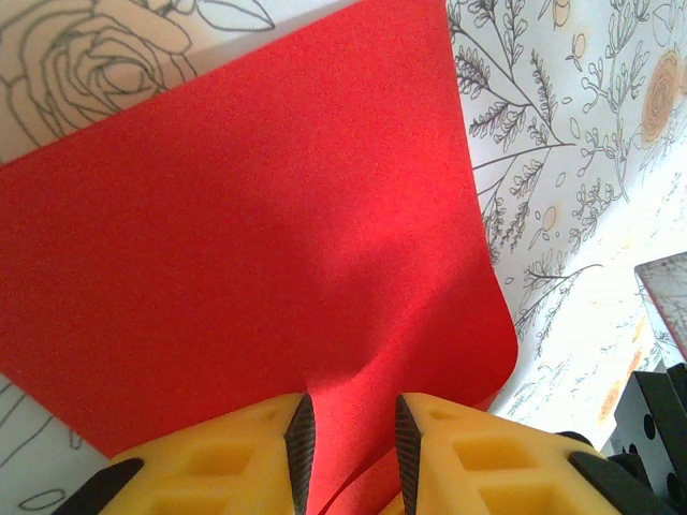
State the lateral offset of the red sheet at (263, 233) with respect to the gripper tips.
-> left by 1.7 centimetres
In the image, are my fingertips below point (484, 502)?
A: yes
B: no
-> B
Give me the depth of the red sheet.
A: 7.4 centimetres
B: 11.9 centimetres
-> A
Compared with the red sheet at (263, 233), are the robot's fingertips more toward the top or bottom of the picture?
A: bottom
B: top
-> A
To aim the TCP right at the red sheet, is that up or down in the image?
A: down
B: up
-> B
